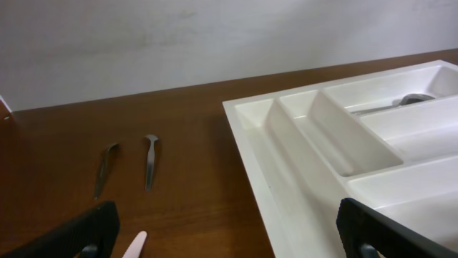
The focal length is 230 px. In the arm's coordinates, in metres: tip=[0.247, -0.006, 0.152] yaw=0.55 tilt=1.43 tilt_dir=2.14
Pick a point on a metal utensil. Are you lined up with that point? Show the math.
Metal utensil: pixel (150, 161)
Spot straight below the gripper: below the picture
Error right in the picture ≈ -0.145 m
Error up in the picture ≈ 0.220 m
Picture right, in the arm's axes = (cos(yaw), sin(yaw)) = (cos(0.55), sin(0.55)) = (0.853, 0.523)
Picture up, in the arm's axes = (-sin(yaw), cos(yaw)) = (-0.523, 0.853)
Move = error right * picture right + error up * picture up = -0.145 * (0.853, 0.523) + 0.220 * (-0.523, 0.853) = (-0.239, 0.112) m
Target = tip + move = (0.247, -0.006) + (-0.239, 0.112) = (0.008, 0.106) m
Length of the move = sqrt((-0.239)^2 + 0.112^2) = 0.264 m
Lined up (within 0.02 m)? 0.264 >= 0.02, so no
